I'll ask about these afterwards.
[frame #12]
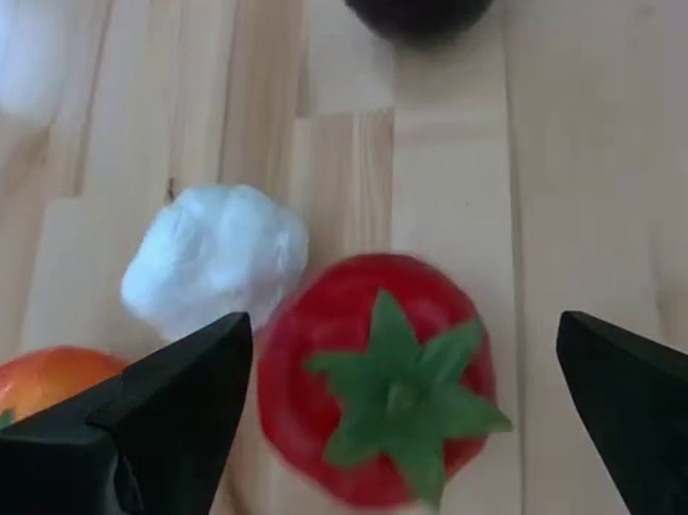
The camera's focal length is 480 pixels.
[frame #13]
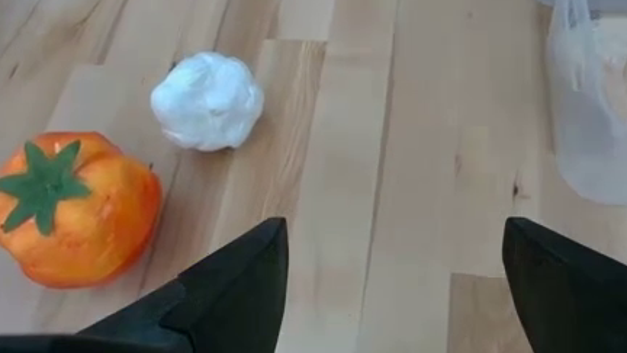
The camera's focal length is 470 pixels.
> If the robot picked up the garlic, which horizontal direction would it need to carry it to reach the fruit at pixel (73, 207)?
left
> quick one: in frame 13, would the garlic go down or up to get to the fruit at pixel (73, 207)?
down
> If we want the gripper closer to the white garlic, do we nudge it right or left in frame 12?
left
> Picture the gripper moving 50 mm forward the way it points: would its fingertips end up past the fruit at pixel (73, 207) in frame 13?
no
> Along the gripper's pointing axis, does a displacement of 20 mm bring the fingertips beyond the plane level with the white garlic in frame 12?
no
